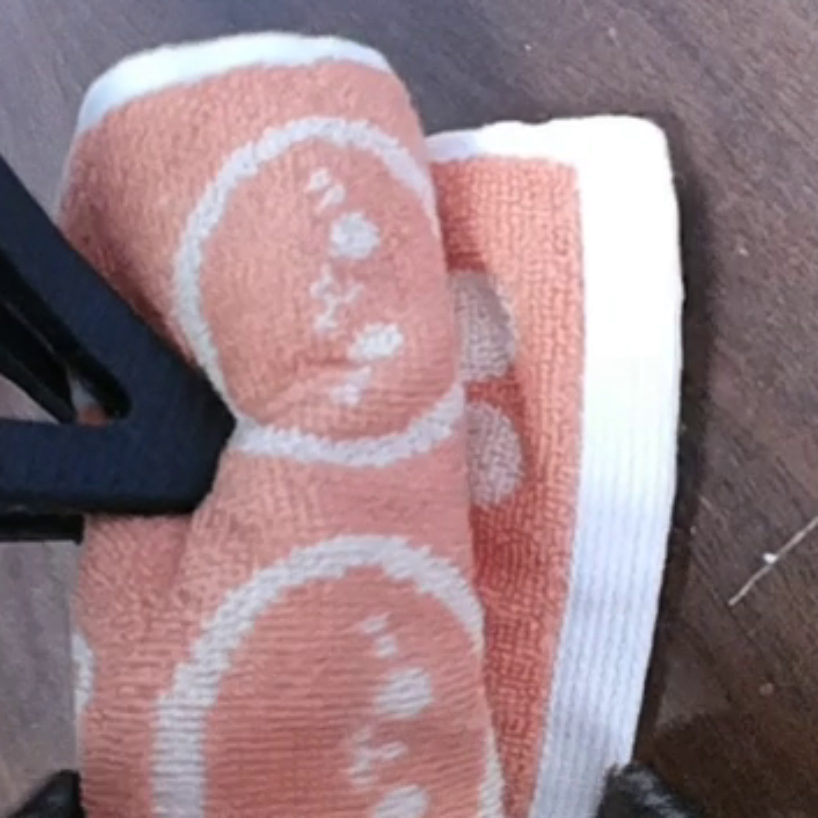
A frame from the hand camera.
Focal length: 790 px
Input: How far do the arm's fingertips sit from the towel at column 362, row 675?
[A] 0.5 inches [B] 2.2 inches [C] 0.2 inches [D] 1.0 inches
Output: [D] 1.0 inches
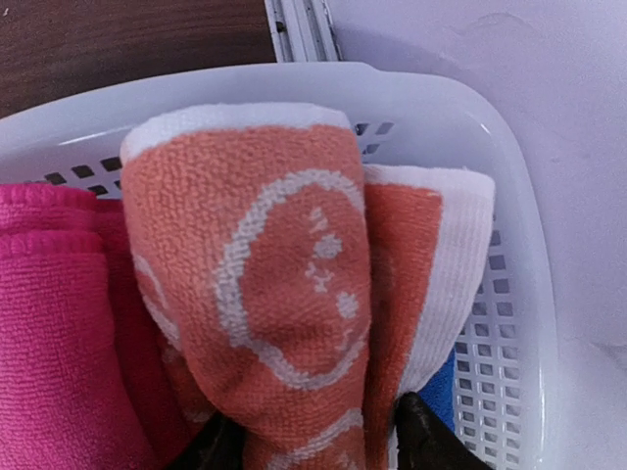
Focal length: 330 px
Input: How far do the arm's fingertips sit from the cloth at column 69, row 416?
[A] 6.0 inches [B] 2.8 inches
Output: [B] 2.8 inches
